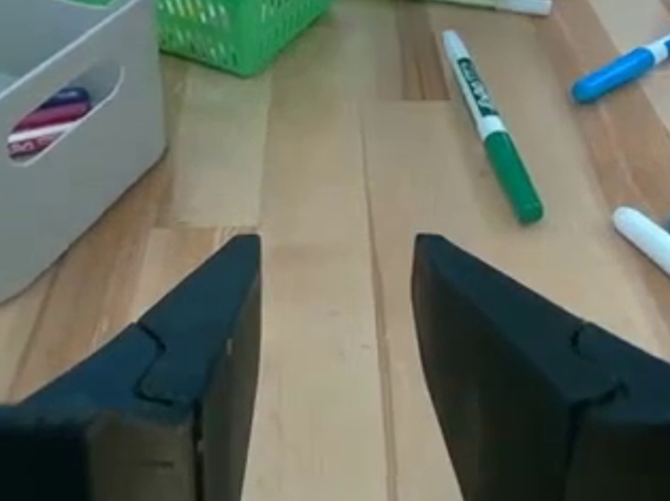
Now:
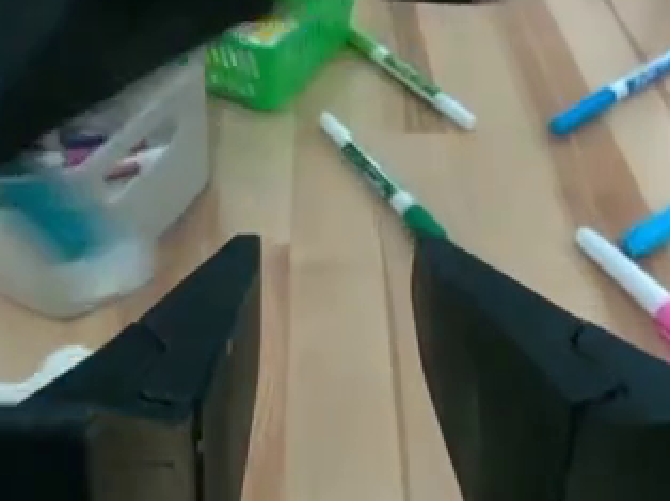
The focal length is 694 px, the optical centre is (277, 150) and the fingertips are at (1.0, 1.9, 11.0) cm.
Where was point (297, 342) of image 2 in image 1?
[269, 334]
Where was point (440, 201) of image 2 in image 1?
[443, 177]
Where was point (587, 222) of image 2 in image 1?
[626, 201]
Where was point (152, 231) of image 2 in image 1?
[90, 208]
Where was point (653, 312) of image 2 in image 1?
out of view
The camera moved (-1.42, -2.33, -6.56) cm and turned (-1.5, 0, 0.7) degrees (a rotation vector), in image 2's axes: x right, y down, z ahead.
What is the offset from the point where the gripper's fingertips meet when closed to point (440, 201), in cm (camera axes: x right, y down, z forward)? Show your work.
Match in image 1: (443, 177)
Lens distortion: small
Corrected for the turn = (443, 177) rotated by (1.5, 0, -0.7) degrees = (443, 157)
Disparity in y = 157 - 201 = -44 px
Pixels from centre = 157 - 150 = 7 px
Depth = (focal length * move down - pixels from centre * move ahead) / disparity = (694 * (-2.33) - 7 * (-6.56)) / (-44) = (-1617.02 - (-45.92)) / (-44) = -1571.1 / (-44) = 35.7 cm
Right of the camera = (x - centre x) * depth / focal length = (440 - 277) * 35.7 / 694 = 8.4 cm
Down from the camera = (y - centre y) * depth / focal length = (201 - 150) * 35.7 / 694 = 2.6 cm
Offset = (right, down, depth) - fingertips = (8.4, 2.6, 35.7) - (1.0, 1.9, 11.0) = (7.4, 0.7, 24.7) cm
Would closing now pinch that exact spot? no
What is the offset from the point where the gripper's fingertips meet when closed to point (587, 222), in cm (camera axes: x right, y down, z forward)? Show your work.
Match in image 1: (626, 201)
Lens distortion: small
Corrected for the turn = (626, 201) rotated by (1.5, 0, -0.7) degrees = (626, 179)
Disparity in y = 179 - 222 = -43 px
Pixels from centre = 179 - 150 = 29 px
Depth = (focal length * move down - pixels from centre * move ahead) / disparity = (694 * (-2.33) - 29 * (-6.56)) / (-43) = (-1617.02 - (-190.24)) / (-43) = -1426.78 / (-43) = 33.2 cm
Right of the camera = (x - centre x) * depth / focal length = (587 - 277) * 33.2 / 694 = 14.8 cm
Down from the camera = (y - centre y) * depth / focal length = (222 - 150) * 33.2 / 694 = 3.4 cm
Offset = (right, down, depth) - fingertips = (14.8, 3.4, 33.2) - (1.0, 1.9, 11.0) = (13.8, 1.5, 22.2) cm
Would closing now pinch that exact spot? no
